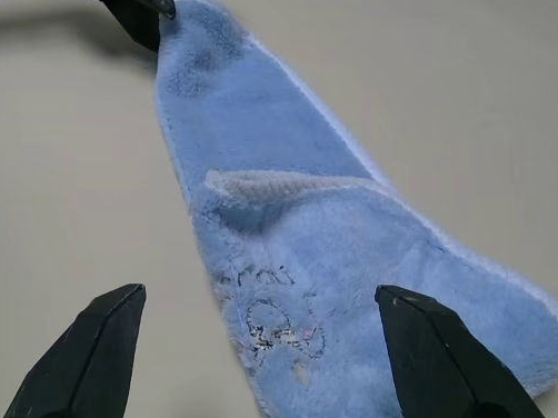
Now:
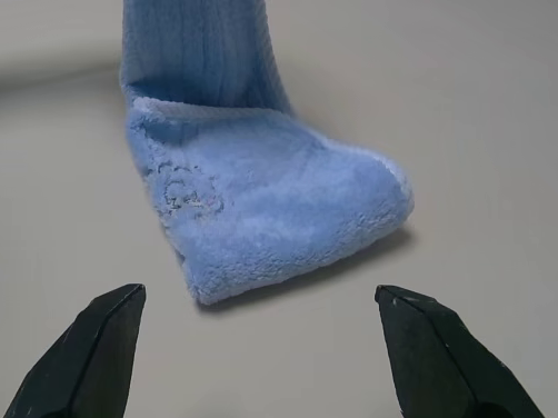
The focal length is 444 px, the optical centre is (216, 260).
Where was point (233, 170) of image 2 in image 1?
[335, 285]
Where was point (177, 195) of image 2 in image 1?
[264, 323]
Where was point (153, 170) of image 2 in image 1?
[231, 280]
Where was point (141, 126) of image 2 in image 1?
[216, 211]
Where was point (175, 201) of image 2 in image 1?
[261, 333]
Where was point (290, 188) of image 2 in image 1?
hidden
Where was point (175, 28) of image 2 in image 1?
moved
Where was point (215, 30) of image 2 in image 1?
moved
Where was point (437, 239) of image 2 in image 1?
out of view
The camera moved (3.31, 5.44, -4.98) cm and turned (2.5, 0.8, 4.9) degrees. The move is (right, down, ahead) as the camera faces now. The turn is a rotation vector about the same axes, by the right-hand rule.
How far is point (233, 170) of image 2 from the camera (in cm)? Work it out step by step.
Match in image 1: (335, 285)
Lens distortion: small
With the camera's turn undone = (335, 285) rotated by (-2.5, -0.8, -4.9) degrees = (331, 294)
Disparity in y = 294 - 170 = 124 px
Pixels from centre = 294 - 260 = 34 px
Depth = (focal length * move down - pixels from centre * move ahead) / disparity = (444 * 5.44 - 34 * (-4.98)) / 124 = (2415.36 - (-169.32)) / 124 = 2584.68 / 124 = 20.8 cm
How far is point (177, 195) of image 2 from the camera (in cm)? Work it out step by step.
Match in image 1: (264, 323)
Lens distortion: small
With the camera's turn undone = (264, 323) rotated by (-2.5, -0.8, -4.9) degrees = (264, 339)
Disparity in y = 339 - 195 = 144 px
Pixels from centre = 339 - 260 = 79 px
Depth = (focal length * move down - pixels from centre * move ahead) / disparity = (444 * 5.44 - 79 * (-4.98)) / 144 = (2415.36 - (-393.42)) / 144 = 2808.78 / 144 = 19.5 cm
